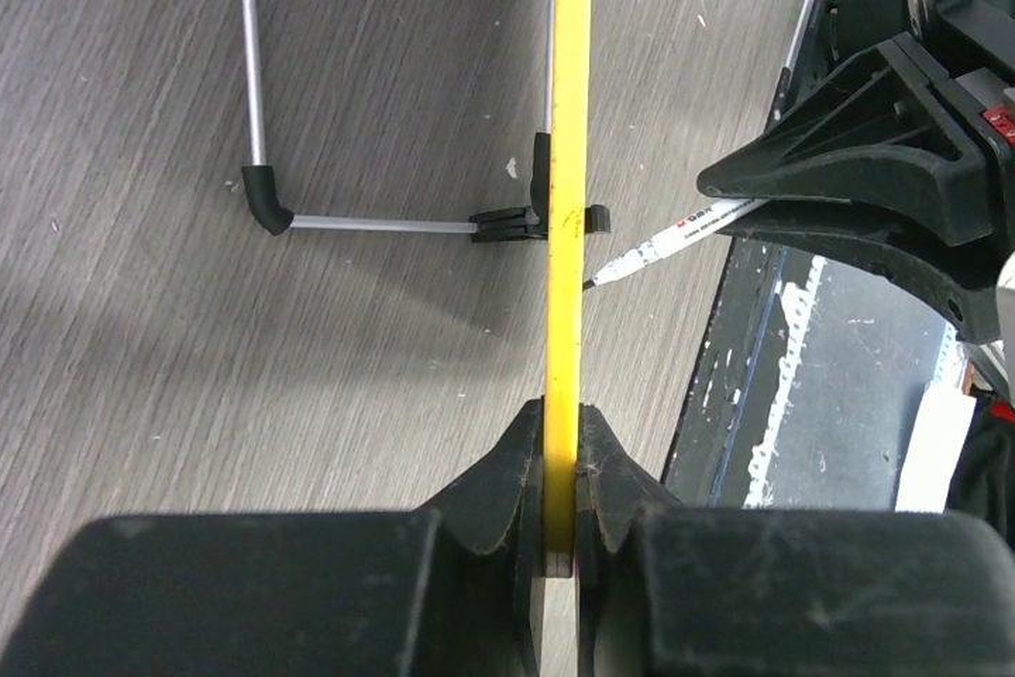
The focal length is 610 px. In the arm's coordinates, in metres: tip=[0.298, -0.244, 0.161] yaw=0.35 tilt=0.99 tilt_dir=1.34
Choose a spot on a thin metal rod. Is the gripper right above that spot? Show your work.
Thin metal rod: pixel (258, 123)
Going straight down, the gripper lands at: (340, 359)
Offset right in the picture ~ -0.030 m
Offset up in the picture ~ 0.092 m
Picture right, in the arm's axes = (cos(yaw), sin(yaw)) = (cos(0.35), sin(0.35)) = (0.939, 0.343)
Picture up, in the arm's axes = (-sin(yaw), cos(yaw)) = (-0.343, 0.939)
Move = offset right * picture right + offset up * picture up = -0.030 * (0.939, 0.343) + 0.092 * (-0.343, 0.939) = (-0.060, 0.076) m
Goal = tip + move = (0.298, -0.244) + (-0.060, 0.076) = (0.238, -0.168) m
Length of the move = sqrt((-0.060)**2 + 0.076**2) = 0.097 m
Lined up (within 0.02 m)? 0.097 >= 0.02, so no
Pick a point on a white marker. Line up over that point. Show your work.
White marker: pixel (723, 212)
Going straight down, the gripper lands at: (340, 359)
Offset right in the picture ~ 0.110 m
Offset up in the picture ~ 0.060 m
Picture right, in the arm's axes = (cos(yaw), sin(yaw)) = (cos(0.35), sin(0.35)) = (0.939, 0.343)
Picture up, in the arm's axes = (-sin(yaw), cos(yaw)) = (-0.343, 0.939)
Move = offset right * picture right + offset up * picture up = 0.110 * (0.939, 0.343) + 0.060 * (-0.343, 0.939) = (0.083, 0.094) m
Goal = tip + move = (0.298, -0.244) + (0.083, 0.094) = (0.381, -0.150) m
Length of the move = sqrt(0.083**2 + 0.094**2) = 0.125 m
Lined up before moving (within 0.02 m)? 0.125 >= 0.02, so no
